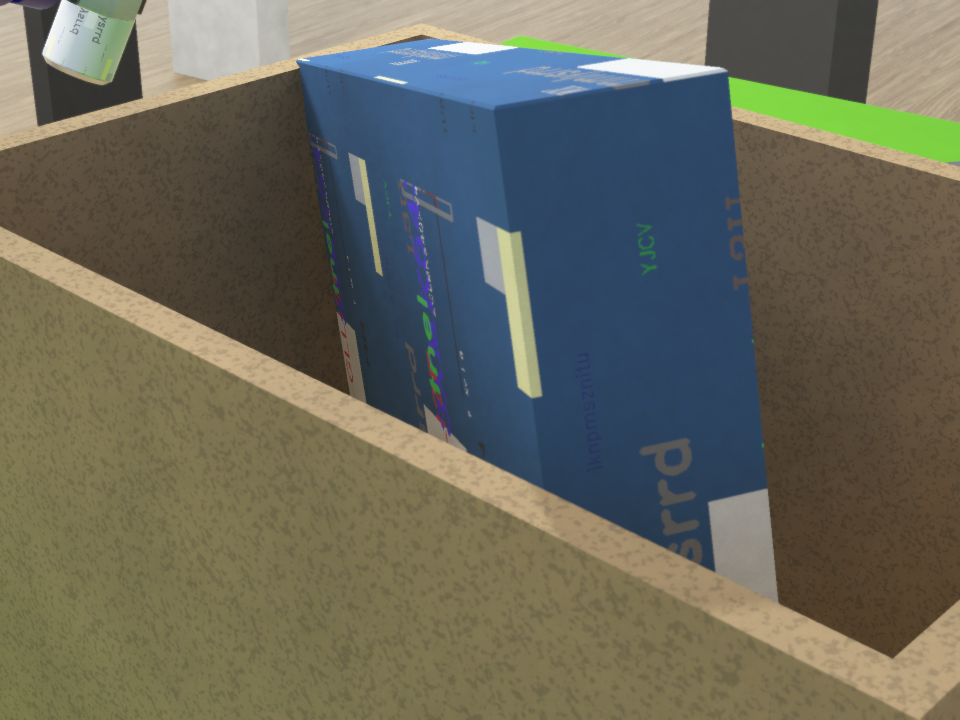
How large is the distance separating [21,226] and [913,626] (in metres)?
0.351

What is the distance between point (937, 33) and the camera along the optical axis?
14.603ft

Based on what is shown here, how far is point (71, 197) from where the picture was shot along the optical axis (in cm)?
55.7

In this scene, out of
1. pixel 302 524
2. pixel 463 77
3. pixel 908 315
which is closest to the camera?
pixel 302 524

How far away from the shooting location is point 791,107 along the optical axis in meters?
1.282

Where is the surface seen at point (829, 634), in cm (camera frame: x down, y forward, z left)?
(5.2, 29.8, -6.6)

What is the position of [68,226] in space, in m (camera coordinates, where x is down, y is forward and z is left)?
(-0.047, 0.560, 0.145)

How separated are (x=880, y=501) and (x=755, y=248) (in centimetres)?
10.3

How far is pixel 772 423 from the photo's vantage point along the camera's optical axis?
1.970ft

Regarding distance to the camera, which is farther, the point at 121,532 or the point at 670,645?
the point at 121,532

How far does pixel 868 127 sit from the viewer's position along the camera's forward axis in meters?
1.239

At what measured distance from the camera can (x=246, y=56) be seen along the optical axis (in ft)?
12.716

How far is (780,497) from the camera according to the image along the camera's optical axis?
0.610 meters

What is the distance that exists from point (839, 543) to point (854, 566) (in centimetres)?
1.0

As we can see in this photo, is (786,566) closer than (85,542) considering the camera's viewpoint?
No

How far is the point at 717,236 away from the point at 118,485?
7.36 inches

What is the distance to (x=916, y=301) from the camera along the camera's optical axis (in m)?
0.539
